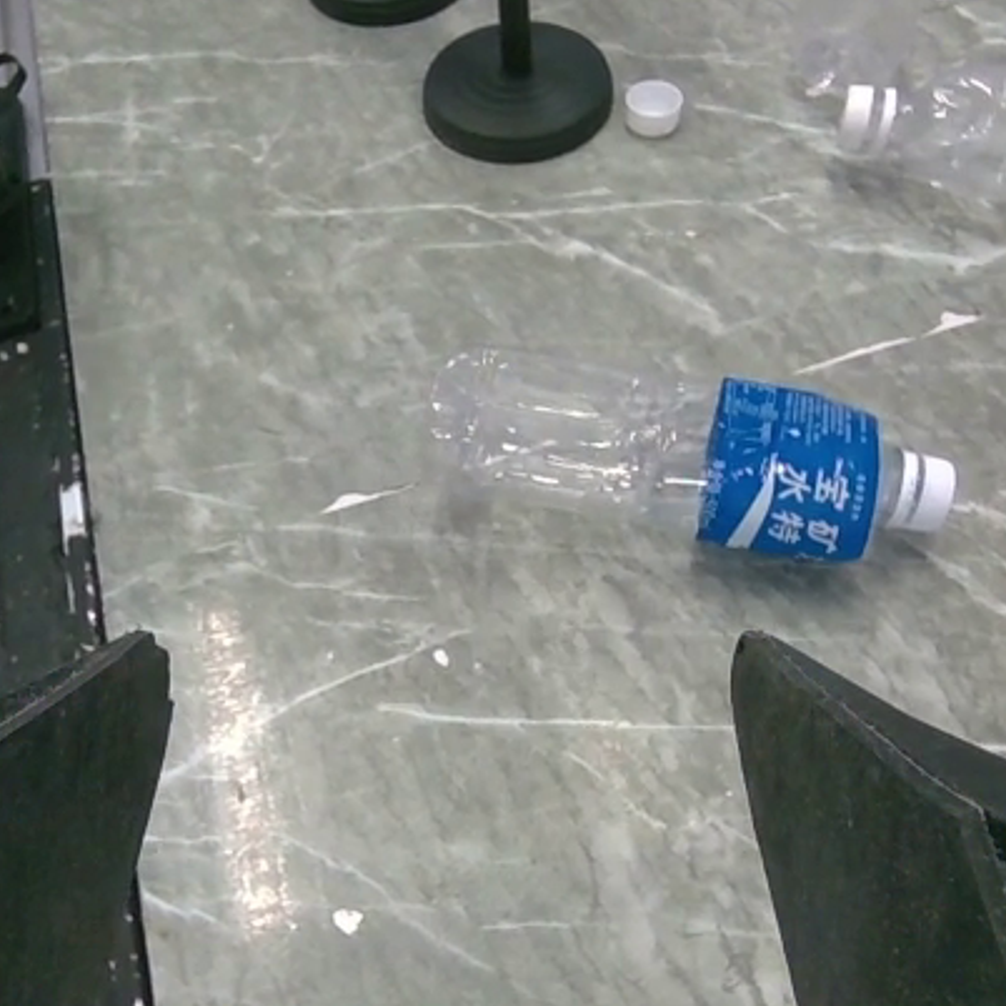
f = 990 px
Prompt: Quick check: width of the blue label?
Response: 6.4 centimetres

Prompt: How far is the blue label @ [794, 456] away from the cap @ [927, 494]?
Response: 5.6 centimetres

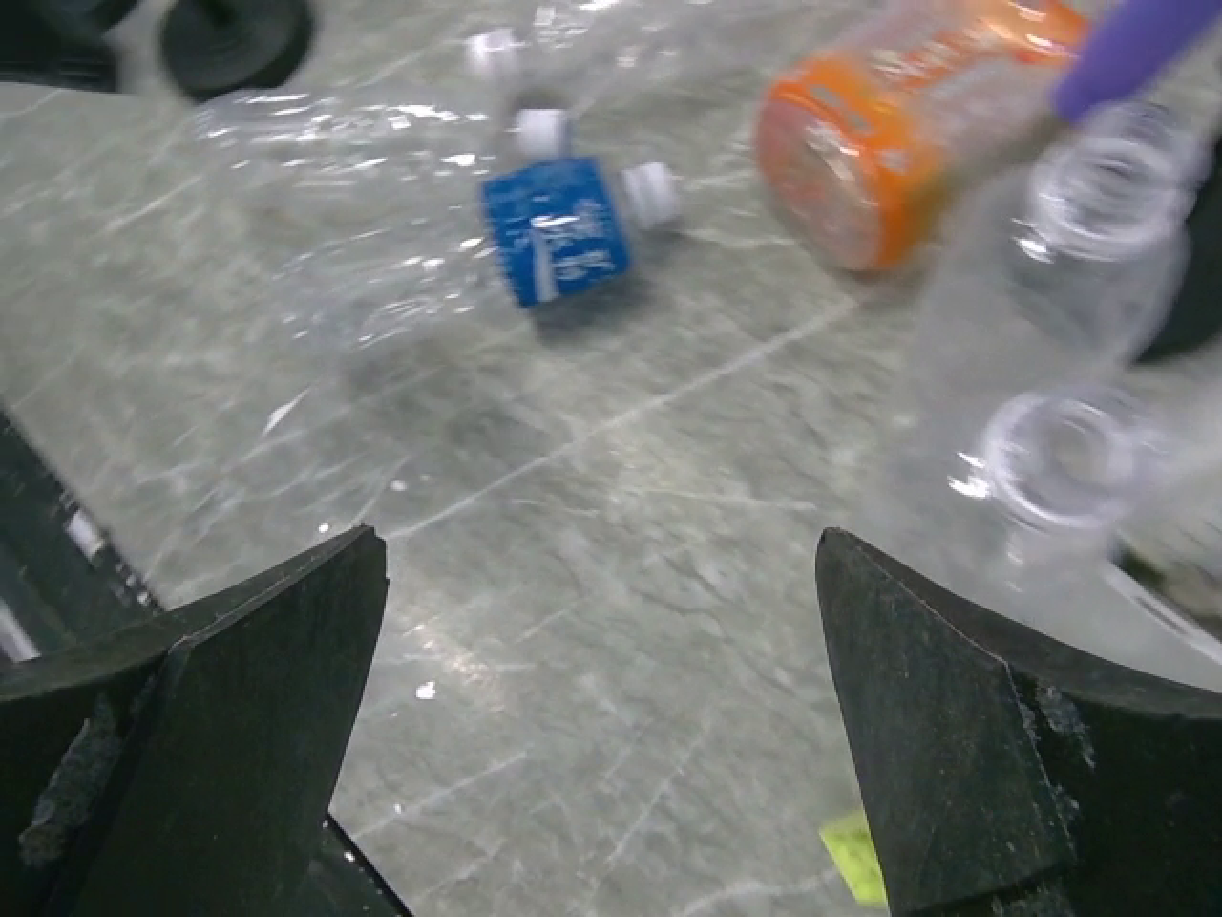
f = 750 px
Prompt: Quick check: width of the white cap @ [652, 190]?
Response: 2.5 centimetres

Prompt: How far is the white cap @ [652, 190] away from the blue label @ [548, 211]?
Response: 5.4 centimetres

